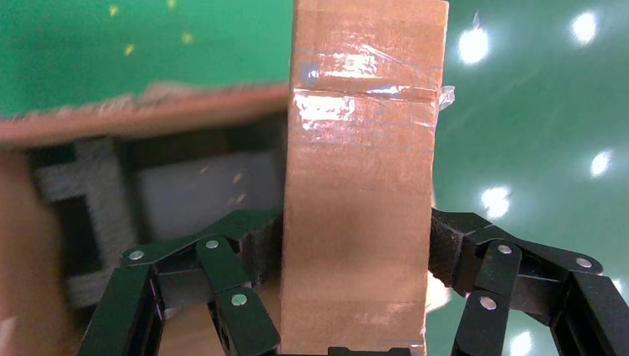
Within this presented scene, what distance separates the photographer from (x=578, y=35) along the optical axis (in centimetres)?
63.2

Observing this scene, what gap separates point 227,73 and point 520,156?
507 mm

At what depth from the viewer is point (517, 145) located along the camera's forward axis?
0.625 metres

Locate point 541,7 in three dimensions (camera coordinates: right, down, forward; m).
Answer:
(0.391, -0.293, 0.614)

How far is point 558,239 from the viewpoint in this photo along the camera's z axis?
2.161 feet

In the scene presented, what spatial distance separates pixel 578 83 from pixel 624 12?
0.536 ft

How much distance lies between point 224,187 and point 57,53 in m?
0.259

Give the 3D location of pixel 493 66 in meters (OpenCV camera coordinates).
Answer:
(0.299, -0.187, 0.601)

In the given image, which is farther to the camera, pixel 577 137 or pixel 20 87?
pixel 577 137

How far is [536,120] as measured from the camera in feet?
2.061

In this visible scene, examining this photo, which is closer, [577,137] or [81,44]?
[81,44]

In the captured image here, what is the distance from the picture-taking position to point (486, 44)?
1.949 feet

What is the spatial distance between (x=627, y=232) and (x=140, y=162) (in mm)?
879

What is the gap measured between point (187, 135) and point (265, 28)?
18.4cm

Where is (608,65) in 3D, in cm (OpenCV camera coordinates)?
(54.4, -20.9, 65.2)

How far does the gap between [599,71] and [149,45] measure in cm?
75.8

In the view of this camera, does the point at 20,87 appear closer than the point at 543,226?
Yes

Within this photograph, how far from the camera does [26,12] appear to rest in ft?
1.486

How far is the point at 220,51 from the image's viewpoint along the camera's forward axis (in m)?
0.504

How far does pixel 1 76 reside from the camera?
45.2 cm

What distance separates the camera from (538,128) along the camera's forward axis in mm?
631
